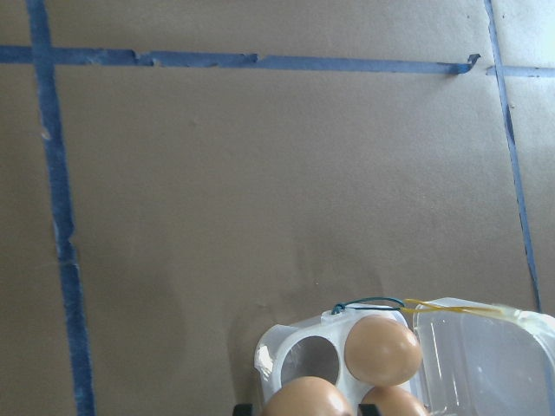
Operator: Estimate the distance from the camera to the held egg. A rough figure will do. Answer "None" if you can't see it.
Robot: 16 cm
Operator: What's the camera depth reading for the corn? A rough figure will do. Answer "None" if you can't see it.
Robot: None
Operator: which of the box at (306,362) and the point at (545,48) does the camera see from farther away
Answer "None" if you can't see it.
Robot: the point at (545,48)
